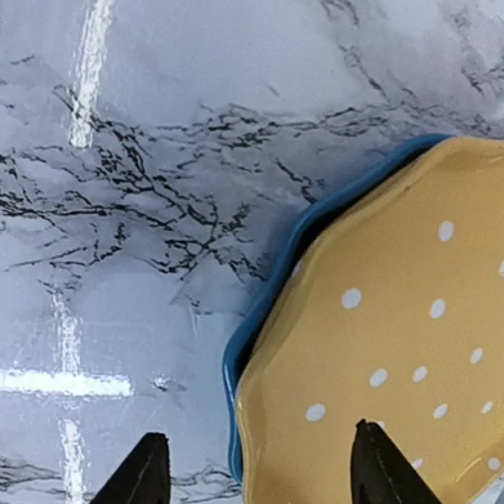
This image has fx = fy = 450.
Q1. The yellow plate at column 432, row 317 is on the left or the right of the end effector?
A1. right

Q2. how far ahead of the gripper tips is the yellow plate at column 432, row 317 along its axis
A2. 6.9 centimeters

